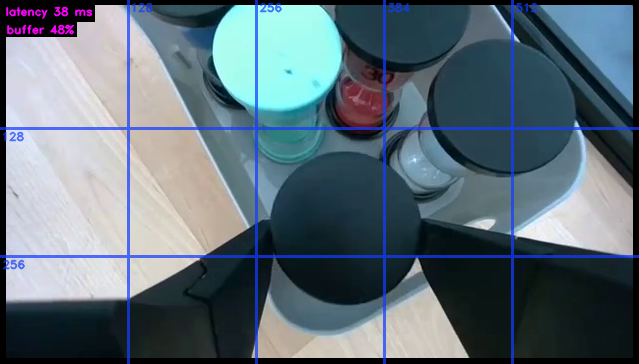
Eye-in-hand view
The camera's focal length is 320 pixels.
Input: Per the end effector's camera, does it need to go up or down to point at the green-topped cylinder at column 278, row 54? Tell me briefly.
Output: Needs to go up.
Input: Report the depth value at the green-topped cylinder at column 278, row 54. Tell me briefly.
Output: 10.9 centimeters or so.
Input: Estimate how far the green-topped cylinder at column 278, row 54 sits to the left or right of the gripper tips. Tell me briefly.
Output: 2.4 centimeters left, more or less.
